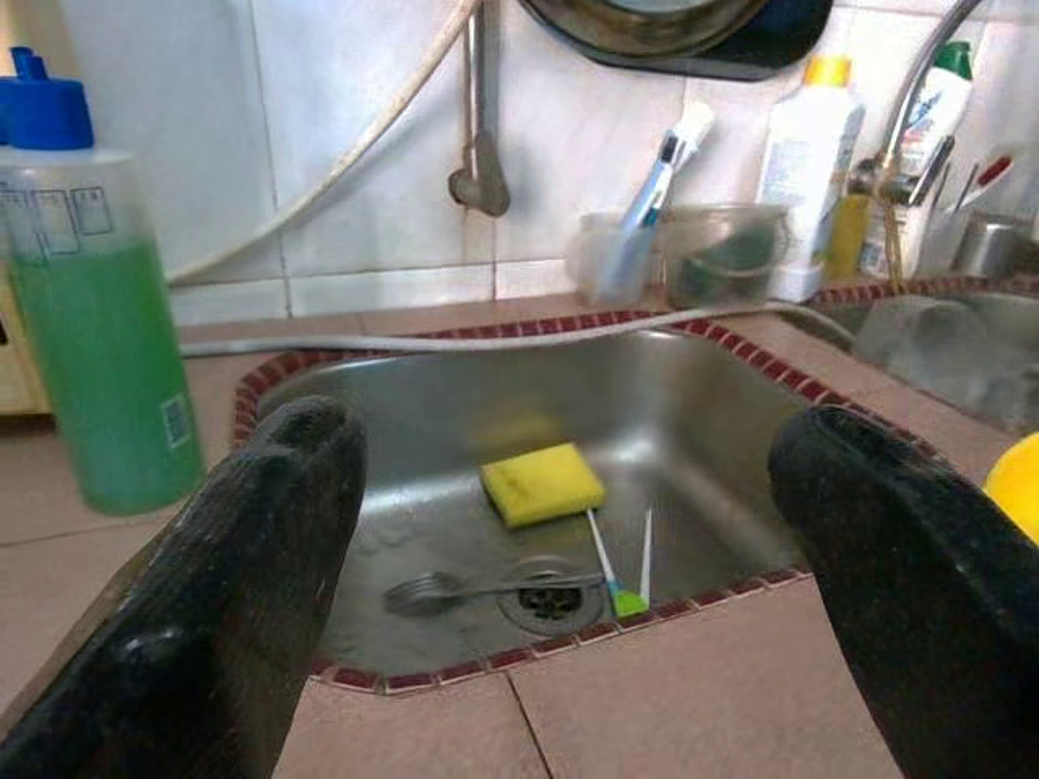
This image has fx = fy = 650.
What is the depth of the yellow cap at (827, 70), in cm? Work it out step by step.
True size: about 3.7 cm
Endpoints: (807, 69), (850, 72)
Apparent size = sqrt((850 - 807)^2 + (72 - 69)^2) = 43 px
Depth = focal length * true size / apparent size = 650 * 3.7 / 43 = 55.9 cm
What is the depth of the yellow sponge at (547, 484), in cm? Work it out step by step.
True size: about 9.5 cm
Endpoints: (493, 499), (592, 472)
Apparent size = sqrt((592 - 493)^2 + (499 - 472)^2) = 103 px
Depth = focal length * true size / apparent size = 650 * 9.5 / 103 = 60.0 cm
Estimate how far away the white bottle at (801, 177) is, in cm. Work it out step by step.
True size: about 22.0 cm
Endpoints: (771, 295), (832, 58)
Apparent size = sqrt((832 - 771)^2 + (295 - 58)^2) = 245 px
Depth = focal length * true size / apparent size = 650 * 22.0 / 245 = 58.4 cm
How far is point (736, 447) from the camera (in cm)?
57.0
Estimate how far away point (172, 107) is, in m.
0.477
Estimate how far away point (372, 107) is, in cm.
52.6
